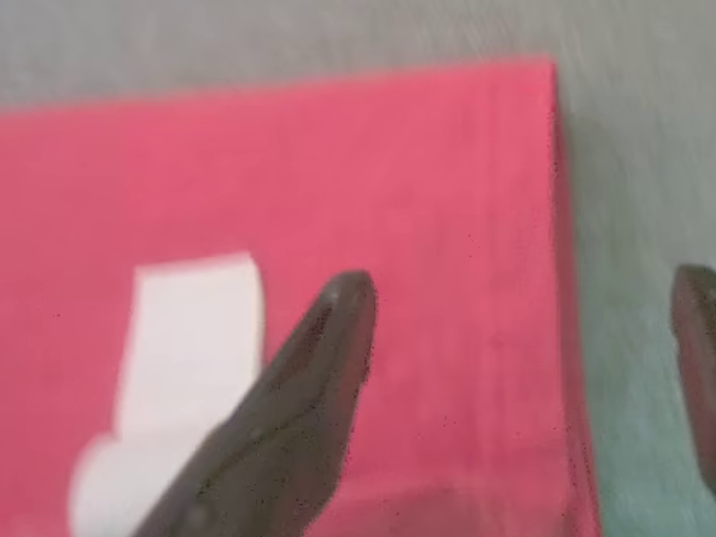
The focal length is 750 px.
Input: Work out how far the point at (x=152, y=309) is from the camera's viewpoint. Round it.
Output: Close to 6 inches.
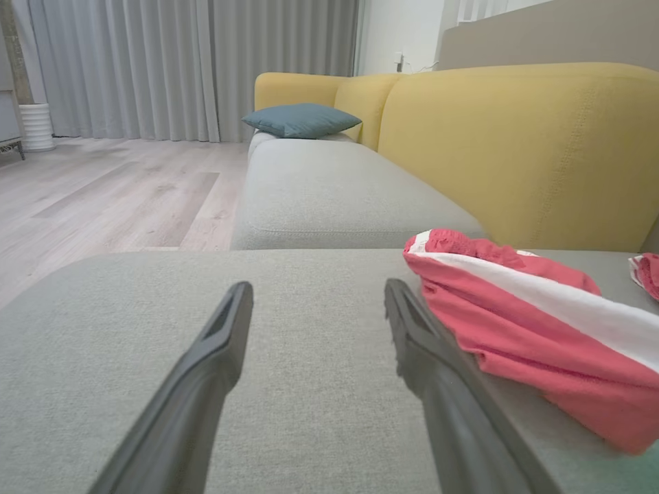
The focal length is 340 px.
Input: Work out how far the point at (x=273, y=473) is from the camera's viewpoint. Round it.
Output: Close to 8 inches.
